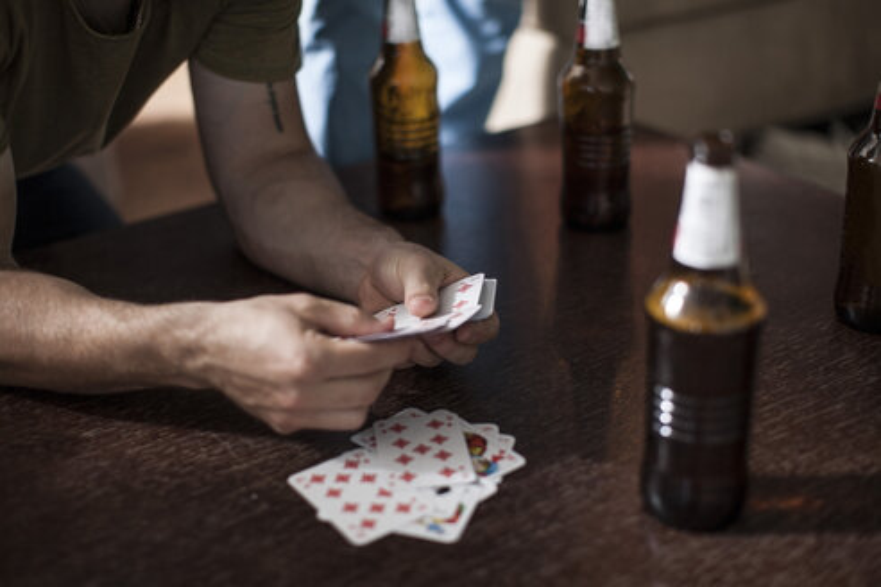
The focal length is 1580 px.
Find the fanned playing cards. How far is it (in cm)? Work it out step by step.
Position in the image: (410, 476)
Edge pixels: (308, 501), (520, 455)
Size in the image = sqrt((520 - 308)^2 + (501 - 455)^2) = 217 px
Physical size: about 13.1 cm
Depth = focal length * physical size / size in the image = 1580 * 13.1 / 217 = 95.4 cm
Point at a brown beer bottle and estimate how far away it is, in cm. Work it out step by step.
Position in the image: (702, 355)
Edge pixels: (692, 527), (717, 133)
Size in the image = sqrt((717 - 692)^2 + (527 - 133)^2) = 395 px
Physical size: about 21.4 cm
Depth = focal length * physical size / size in the image = 1580 * 21.4 / 395 = 85.6 cm
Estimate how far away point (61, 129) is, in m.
1.336
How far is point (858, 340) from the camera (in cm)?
109.3
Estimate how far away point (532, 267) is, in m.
1.240
